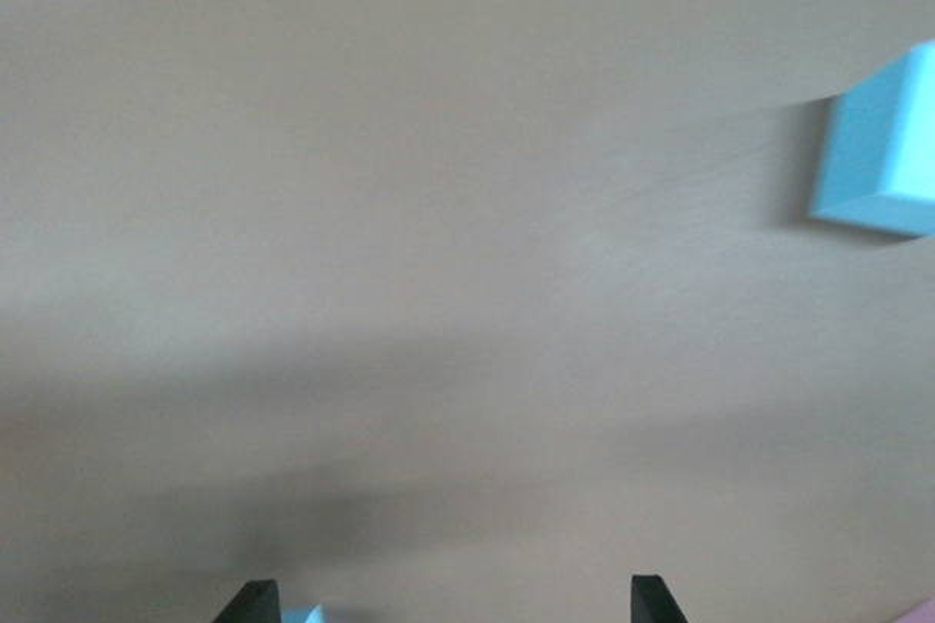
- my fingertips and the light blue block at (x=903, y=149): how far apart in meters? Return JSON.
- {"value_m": 0.248}
